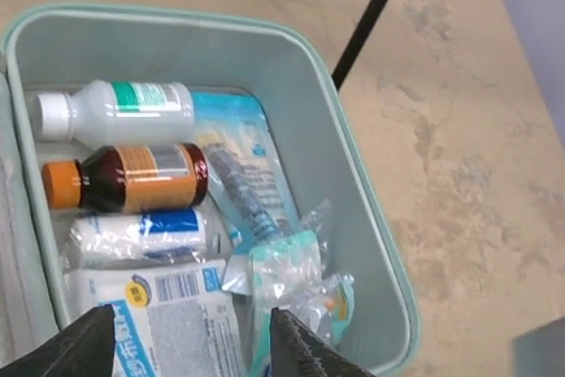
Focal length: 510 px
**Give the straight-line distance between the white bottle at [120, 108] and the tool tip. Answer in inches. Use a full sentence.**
The distance separating the white bottle at [120, 108] from the fingertips is 8.1 inches.

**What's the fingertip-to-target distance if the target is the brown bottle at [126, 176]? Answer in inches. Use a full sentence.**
Distance from the claw tips to the brown bottle at [126, 176] is estimated at 6.9 inches.

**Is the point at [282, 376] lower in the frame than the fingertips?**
Yes.

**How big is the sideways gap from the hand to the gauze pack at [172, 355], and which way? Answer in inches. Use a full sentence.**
Centering the tool tip on the gauze pack at [172, 355] calls for a sideways translation of 0.8 inches to the left.

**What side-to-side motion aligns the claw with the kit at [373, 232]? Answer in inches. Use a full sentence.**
The off-center distance of the kit at [373, 232] from the gripper centerline is 4.5 inches to the right.

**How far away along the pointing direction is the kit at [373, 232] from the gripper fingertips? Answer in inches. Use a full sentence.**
Measured along the approach axis, the fingertips are short of the kit at [373, 232] by 5.9 inches.

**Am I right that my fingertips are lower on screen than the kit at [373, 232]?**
Yes.

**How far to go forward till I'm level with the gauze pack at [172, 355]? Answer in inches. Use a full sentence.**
The along-axis distance from the fingertips to the gauze pack at [172, 355] works out to 2.8 inches.

